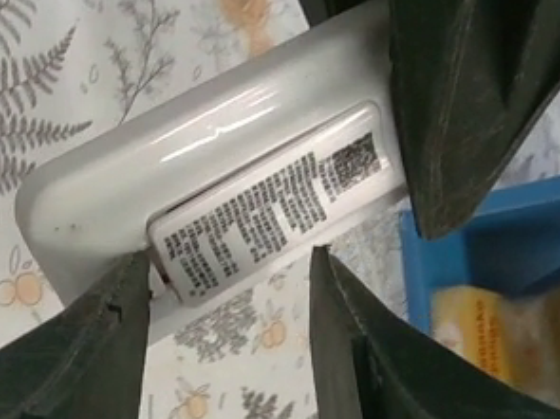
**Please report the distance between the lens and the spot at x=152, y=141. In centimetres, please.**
14.5

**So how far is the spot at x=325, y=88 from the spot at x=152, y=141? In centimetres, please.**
3.8

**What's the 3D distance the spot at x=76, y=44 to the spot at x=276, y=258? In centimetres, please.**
20.0

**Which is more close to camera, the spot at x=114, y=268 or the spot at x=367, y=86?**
spot at x=114, y=268

